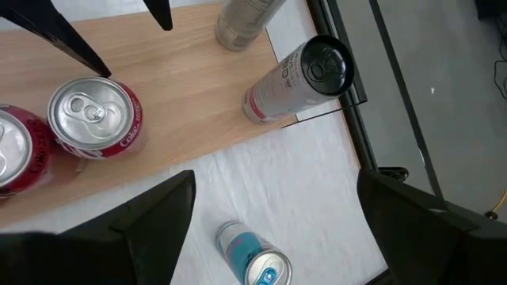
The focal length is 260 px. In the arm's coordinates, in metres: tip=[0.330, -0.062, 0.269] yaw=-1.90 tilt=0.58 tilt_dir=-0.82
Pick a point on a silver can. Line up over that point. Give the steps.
Silver can: at (245, 16)
Where the gripper would land: (201, 182)
Gap right in the image ≈ 0.026 m
Gap up in the image ≈ 0.178 m
Image right, in the arm's axes = (cos(yaw), sin(yaw)) = (cos(-1.90), sin(-1.90)) = (-0.323, -0.946)
Image up, in the arm's axes = (-sin(yaw), cos(yaw)) = (0.946, -0.323)
Move = gap right × image right + gap up × image up = 0.026 × (-0.323, -0.946) + 0.178 × (0.946, -0.323) = (0.160, -0.082) m
Target = tip + move = (0.330, -0.062) + (0.160, -0.082) = (0.490, -0.144) m
Length of the move = √(0.160² + (-0.082)²) = 0.180 m
Lined up already (within 0.02 m)? 0.180 ≥ 0.02, so no
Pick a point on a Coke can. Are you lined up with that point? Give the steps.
Coke can: at (93, 109)
Where the gripper would land: (201, 182)
Gap right in the image ≈ -0.099 m
Gap up in the image ≈ 0.052 m
Image right, in the arm's axes = (cos(yaw), sin(yaw)) = (cos(-1.90), sin(-1.90)) = (-0.323, -0.946)
Image up, in the arm's axes = (-sin(yaw), cos(yaw)) = (0.946, -0.323)
Move = gap right × image right + gap up × image up = -0.099 × (-0.323, -0.946) + 0.052 × (0.946, -0.323) = (0.081, 0.077) m
Target = tip + move = (0.330, -0.062) + (0.081, 0.077) = (0.411, 0.015) m
Length of the move = √(0.081² + 0.077²) = 0.112 m
Lined up (within 0.02 m)? 0.112 ≥ 0.02, so no
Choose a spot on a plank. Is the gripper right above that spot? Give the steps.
Plank: at (188, 77)
Where the gripper would land: (201, 182)
Gap right in the image ≈ -0.027 m
Gap up in the image ≈ 0.132 m
Image right, in the arm's axes = (cos(yaw), sin(yaw)) = (cos(-1.90), sin(-1.90)) = (-0.323, -0.946)
Image up, in the arm's axes = (-sin(yaw), cos(yaw)) = (0.946, -0.323)
Move = gap right × image right + gap up × image up = -0.027 × (-0.323, -0.946) + 0.132 × (0.946, -0.323) = (0.134, -0.017) m
Target = tip + move = (0.330, -0.062) + (0.134, -0.017) = (0.464, -0.079) m
Length of the move = √(0.134² + (-0.017)²) = 0.135 m
Lined up (within 0.02 m)? 0.135 ≥ 0.02, so no
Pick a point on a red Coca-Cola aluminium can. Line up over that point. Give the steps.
Red Coca-Cola aluminium can: at (37, 165)
Where the gripper would land: (201, 182)
Gap right in the image ≈ -0.132 m
Gap up in the image ≈ 0.011 m
Image right, in the arm's axes = (cos(yaw), sin(yaw)) = (cos(-1.90), sin(-1.90)) = (-0.323, -0.946)
Image up, in the arm's axes = (-sin(yaw), cos(yaw)) = (0.946, -0.323)
Move = gap right × image right + gap up × image up = -0.132 × (-0.323, -0.946) + 0.011 × (0.946, -0.323) = (0.053, 0.121) m
Target = tip + move = (0.330, -0.062) + (0.053, 0.121) = (0.383, 0.059) m
Length of the move = √(0.053² + 0.121²) = 0.132 m
Lined up already (within 0.02 m)? 0.132 ≥ 0.02, so no
